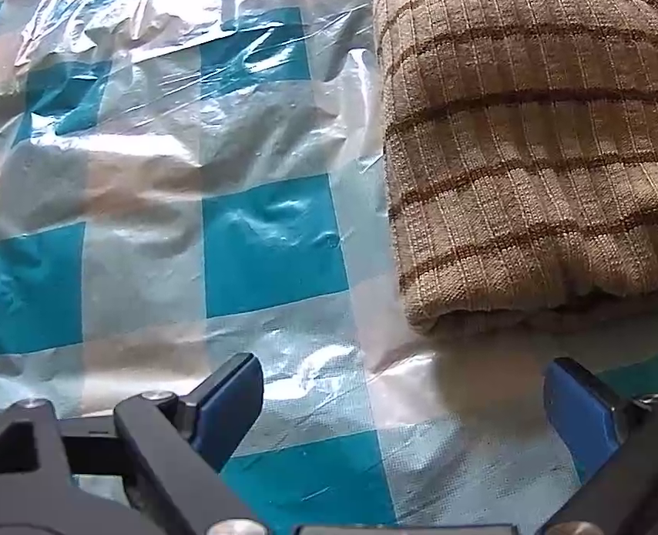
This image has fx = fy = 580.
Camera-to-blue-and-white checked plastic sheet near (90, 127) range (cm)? 26.6cm.
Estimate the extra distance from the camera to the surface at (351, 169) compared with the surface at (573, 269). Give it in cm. 7.2cm.
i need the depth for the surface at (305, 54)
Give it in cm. 26.8cm.
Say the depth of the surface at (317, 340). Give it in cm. 20.0cm.
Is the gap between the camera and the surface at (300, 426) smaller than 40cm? Yes.
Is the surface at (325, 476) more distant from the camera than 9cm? Yes.
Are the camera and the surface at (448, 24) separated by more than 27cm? No.
